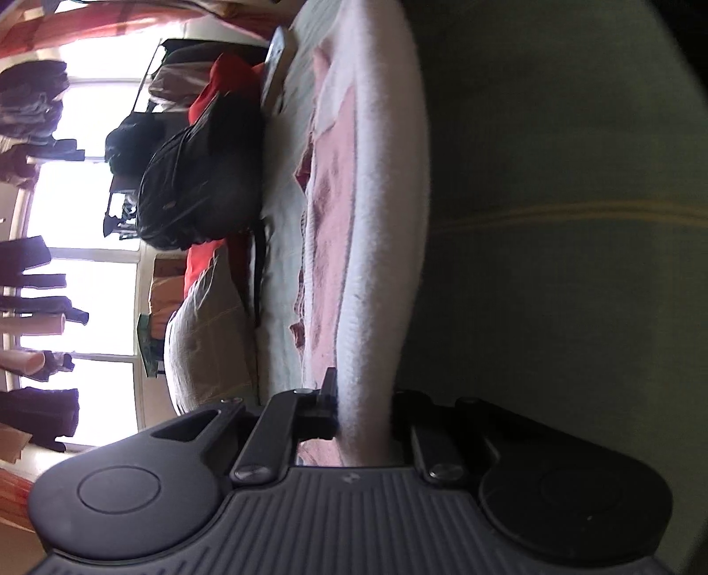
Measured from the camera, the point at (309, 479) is 6.0 cm away.
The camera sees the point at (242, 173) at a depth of 63.4 cm.
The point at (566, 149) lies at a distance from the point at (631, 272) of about 5.4 cm.
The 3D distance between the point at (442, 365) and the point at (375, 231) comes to 10.0 cm.
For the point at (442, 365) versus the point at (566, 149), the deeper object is the point at (442, 365).
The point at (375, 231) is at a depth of 9.2 cm.
